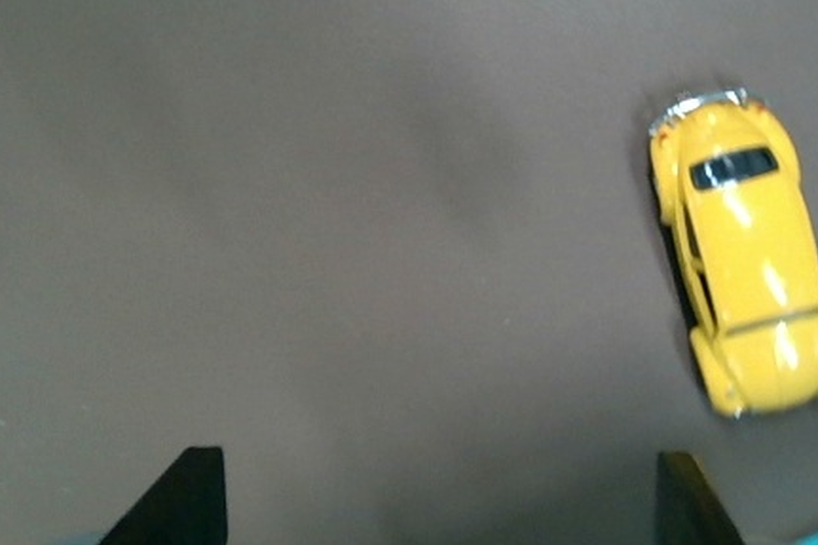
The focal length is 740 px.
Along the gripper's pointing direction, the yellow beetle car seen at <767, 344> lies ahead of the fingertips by 7.3 centimetres.
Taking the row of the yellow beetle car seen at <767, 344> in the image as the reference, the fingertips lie below it.
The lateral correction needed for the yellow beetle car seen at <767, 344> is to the right.
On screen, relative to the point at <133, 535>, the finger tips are higher.
